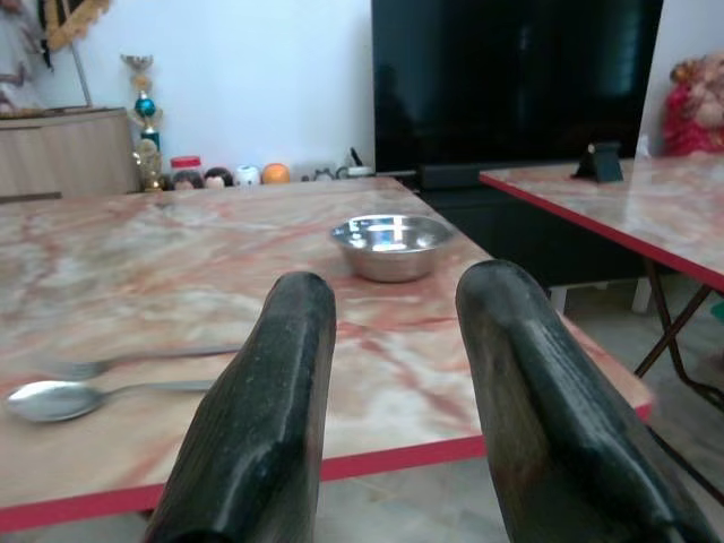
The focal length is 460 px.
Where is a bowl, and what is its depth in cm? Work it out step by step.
Position in the image: (393, 259)
Endpoints: (342, 248), (442, 248)
Size in the image = 442 - 342 = 100 px
Physical size ≈ 10.9 cm
Depth = focal length · physical size / size in the image = 460 · 10.9 / 100 = 50.1 cm
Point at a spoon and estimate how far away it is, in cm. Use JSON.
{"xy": [41, 401], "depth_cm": 31.1}
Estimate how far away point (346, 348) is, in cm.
39.2
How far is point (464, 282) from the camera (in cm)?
10.0
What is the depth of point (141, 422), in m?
0.313
